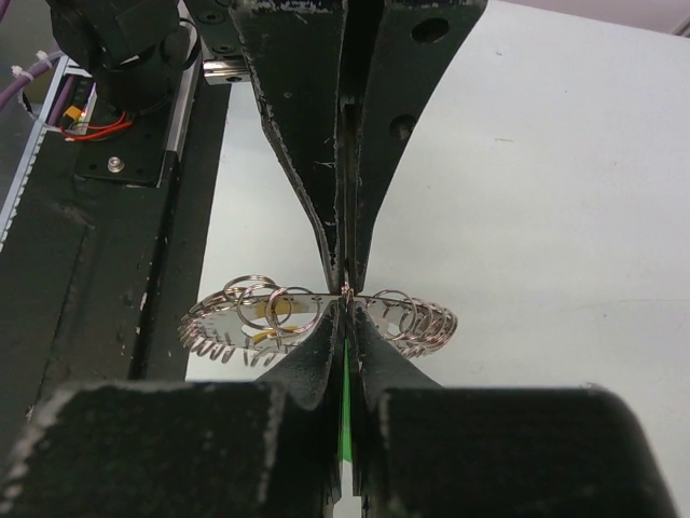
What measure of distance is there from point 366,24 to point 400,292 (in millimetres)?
292

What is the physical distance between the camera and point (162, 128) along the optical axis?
1.333ft

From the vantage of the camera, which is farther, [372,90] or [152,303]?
[152,303]

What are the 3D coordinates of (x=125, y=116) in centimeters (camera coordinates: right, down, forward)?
(-21.4, -13.9, 39.9)

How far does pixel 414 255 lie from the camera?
414 millimetres

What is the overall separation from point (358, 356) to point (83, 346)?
32.1cm

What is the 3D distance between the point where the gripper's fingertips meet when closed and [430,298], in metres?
0.263

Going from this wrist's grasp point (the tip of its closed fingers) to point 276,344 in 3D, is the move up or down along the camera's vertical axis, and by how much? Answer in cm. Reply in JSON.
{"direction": "down", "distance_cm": 2.4}

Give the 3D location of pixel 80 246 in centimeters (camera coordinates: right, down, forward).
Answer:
(-23.1, -1.3, 35.8)

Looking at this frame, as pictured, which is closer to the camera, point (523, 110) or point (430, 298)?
point (430, 298)

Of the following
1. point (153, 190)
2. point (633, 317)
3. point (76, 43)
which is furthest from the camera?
point (633, 317)

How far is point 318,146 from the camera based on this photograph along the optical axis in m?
0.122

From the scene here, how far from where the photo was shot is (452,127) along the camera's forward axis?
48.2 cm

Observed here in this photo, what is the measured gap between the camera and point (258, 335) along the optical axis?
0.684 ft

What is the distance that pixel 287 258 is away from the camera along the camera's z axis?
390mm

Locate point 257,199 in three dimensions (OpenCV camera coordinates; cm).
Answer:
(-8.9, -6.0, 40.6)

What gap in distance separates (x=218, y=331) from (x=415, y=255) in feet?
0.806

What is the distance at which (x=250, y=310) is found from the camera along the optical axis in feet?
0.634

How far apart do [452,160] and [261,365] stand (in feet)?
0.968

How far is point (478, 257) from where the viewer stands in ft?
1.397

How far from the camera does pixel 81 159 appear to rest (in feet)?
1.257

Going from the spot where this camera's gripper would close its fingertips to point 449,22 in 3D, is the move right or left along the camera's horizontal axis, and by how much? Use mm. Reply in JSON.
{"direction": "right", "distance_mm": 23}

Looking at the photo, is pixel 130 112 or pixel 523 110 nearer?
pixel 130 112

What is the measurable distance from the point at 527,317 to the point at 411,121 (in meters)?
0.344

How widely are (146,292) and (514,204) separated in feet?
1.240

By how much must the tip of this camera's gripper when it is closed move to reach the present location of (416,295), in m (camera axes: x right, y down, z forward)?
(0.064, 0.015, 0.249)

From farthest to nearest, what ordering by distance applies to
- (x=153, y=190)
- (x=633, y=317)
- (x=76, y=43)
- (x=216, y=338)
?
(x=633, y=317) → (x=153, y=190) → (x=76, y=43) → (x=216, y=338)
